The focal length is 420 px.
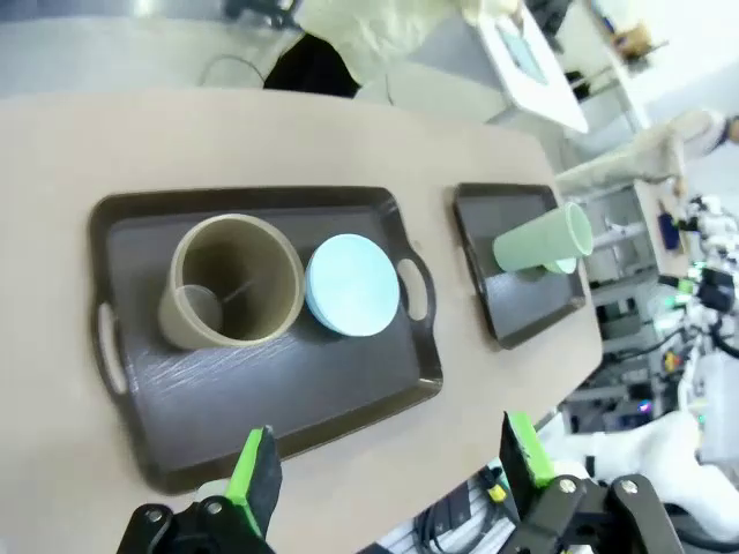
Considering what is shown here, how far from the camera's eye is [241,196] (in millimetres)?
433

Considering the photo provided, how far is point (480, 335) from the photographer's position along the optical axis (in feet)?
2.141

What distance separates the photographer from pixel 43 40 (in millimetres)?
1019

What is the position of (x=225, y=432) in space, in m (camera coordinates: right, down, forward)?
(-0.141, 0.148, 0.381)

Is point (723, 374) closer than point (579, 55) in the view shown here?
Yes

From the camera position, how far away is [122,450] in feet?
1.038

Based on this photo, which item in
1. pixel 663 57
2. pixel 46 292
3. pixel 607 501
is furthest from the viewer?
pixel 663 57

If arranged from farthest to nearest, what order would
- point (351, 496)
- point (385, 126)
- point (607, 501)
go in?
1. point (385, 126)
2. point (351, 496)
3. point (607, 501)

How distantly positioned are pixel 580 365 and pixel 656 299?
1618 mm

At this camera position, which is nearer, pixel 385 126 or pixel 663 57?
pixel 385 126

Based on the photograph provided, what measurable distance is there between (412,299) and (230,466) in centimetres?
32.8

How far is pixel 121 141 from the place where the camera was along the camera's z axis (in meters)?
0.376

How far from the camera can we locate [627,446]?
737 mm

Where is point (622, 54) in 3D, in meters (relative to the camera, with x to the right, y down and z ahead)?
(2.504, -2.240, 3.138)

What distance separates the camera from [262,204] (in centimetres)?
45.6

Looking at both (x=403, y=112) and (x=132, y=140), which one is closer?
(x=132, y=140)

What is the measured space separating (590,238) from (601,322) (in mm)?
2307

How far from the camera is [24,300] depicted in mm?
289

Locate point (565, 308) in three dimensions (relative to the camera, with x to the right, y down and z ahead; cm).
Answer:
(42.4, 5.6, 83.3)

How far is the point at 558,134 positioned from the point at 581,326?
323.5 centimetres

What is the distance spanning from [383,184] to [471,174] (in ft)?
0.748

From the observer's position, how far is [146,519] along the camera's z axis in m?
0.079

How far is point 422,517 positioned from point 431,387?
316mm
